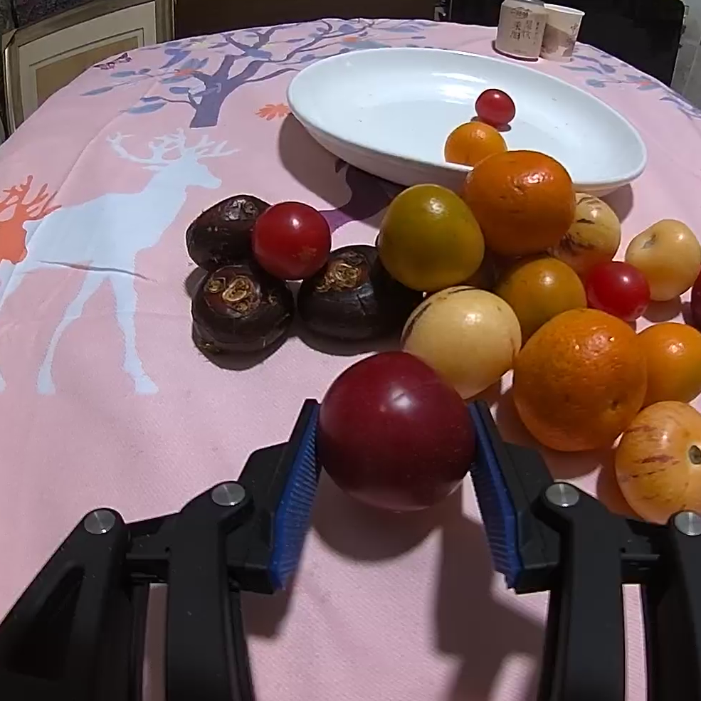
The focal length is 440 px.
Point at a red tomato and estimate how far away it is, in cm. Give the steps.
Location: (291, 232)
Edges: (252, 240), (330, 240)
Apparent span = 330 − 252 = 78 px
Actual span ≈ 2.9 cm
Depth = focal length × actual span ÷ apparent span = 440 × 2.9 ÷ 78 = 16.4 cm
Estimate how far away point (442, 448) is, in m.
0.102
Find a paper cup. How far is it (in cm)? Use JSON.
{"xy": [564, 20], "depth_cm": 49.1}
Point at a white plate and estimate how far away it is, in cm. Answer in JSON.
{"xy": [382, 109], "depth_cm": 32.0}
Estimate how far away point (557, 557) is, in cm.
6.5
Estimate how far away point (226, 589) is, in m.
0.054
